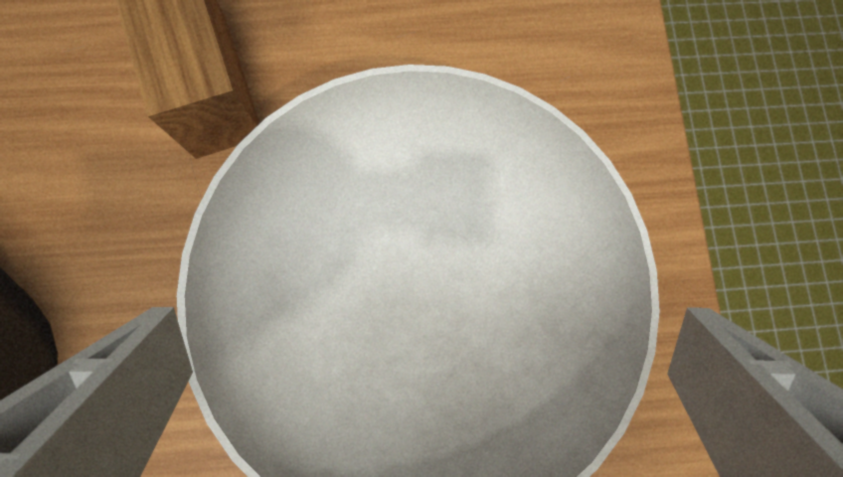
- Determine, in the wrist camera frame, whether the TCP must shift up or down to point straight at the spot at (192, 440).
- down
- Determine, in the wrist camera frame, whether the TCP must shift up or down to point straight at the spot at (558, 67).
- up
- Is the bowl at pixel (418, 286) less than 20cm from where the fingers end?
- yes
